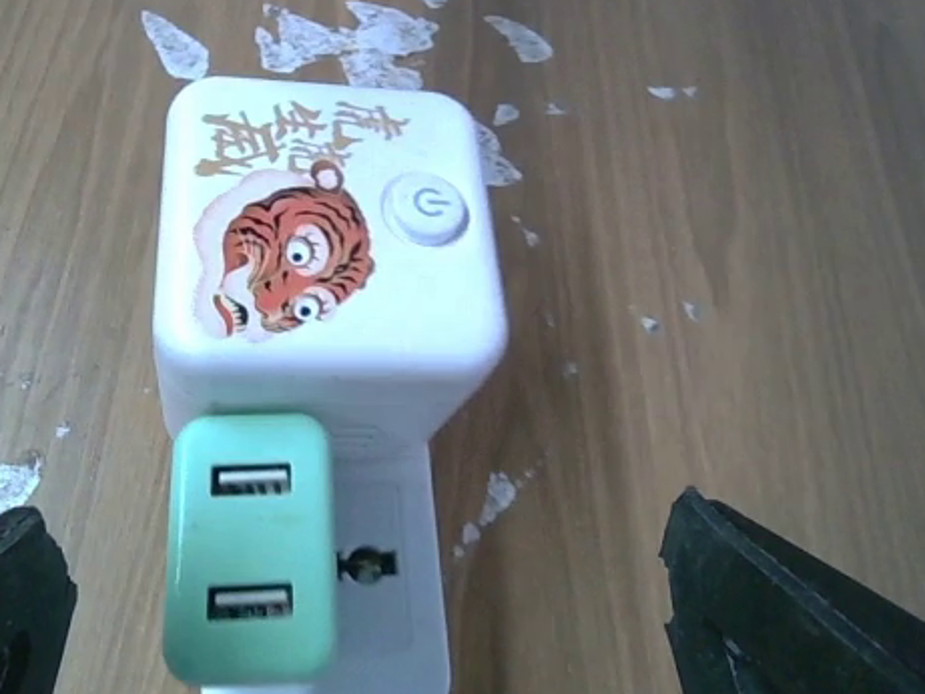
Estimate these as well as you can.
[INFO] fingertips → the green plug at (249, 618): 30 millimetres
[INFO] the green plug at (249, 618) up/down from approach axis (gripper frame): down: 23 millimetres
